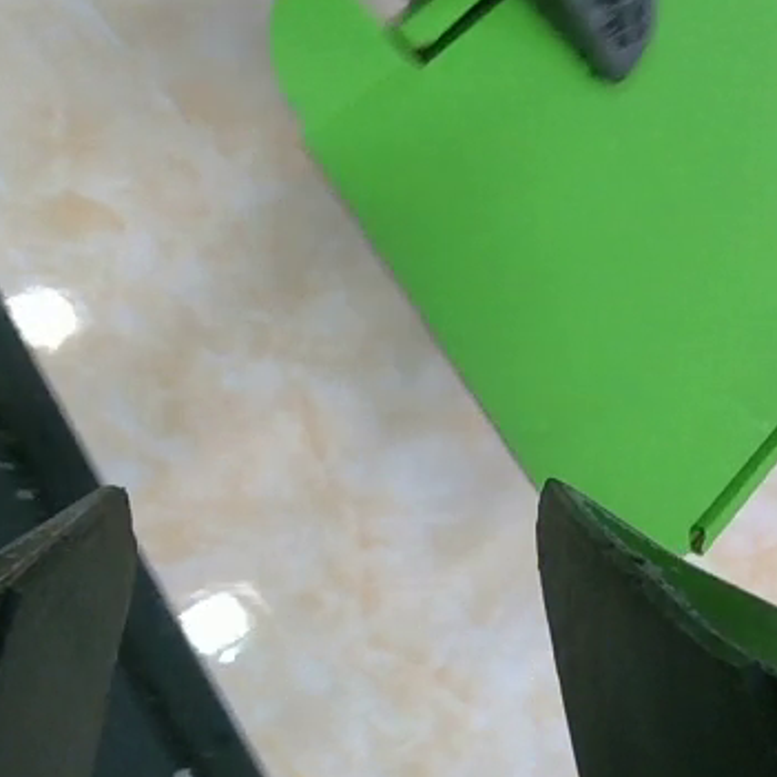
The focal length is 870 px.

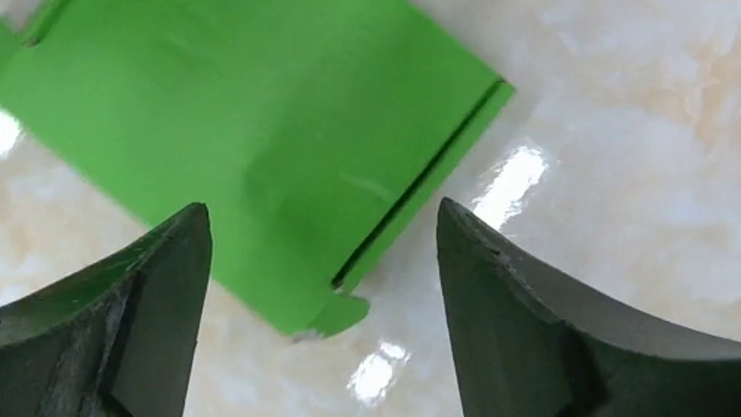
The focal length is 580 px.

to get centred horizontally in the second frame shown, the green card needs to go right.
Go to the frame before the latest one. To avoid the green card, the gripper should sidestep left.
